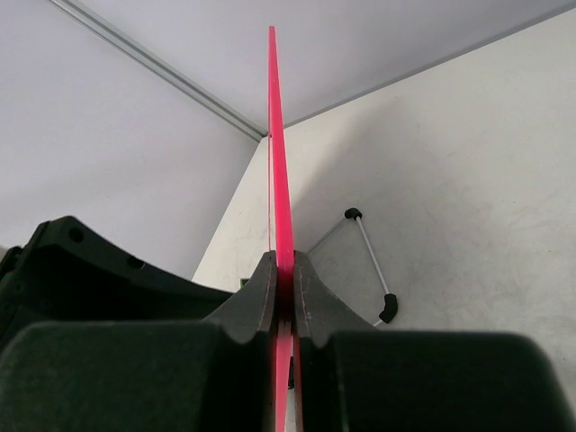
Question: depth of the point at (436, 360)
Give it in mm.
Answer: 32 millimeters.

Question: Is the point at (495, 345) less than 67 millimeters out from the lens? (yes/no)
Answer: Yes.

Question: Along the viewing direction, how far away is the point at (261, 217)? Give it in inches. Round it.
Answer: 25 inches.

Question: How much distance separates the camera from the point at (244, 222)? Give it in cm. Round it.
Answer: 70 centimeters.

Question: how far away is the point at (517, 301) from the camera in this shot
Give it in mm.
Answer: 229 millimeters.

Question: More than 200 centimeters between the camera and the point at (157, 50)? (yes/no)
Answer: No.

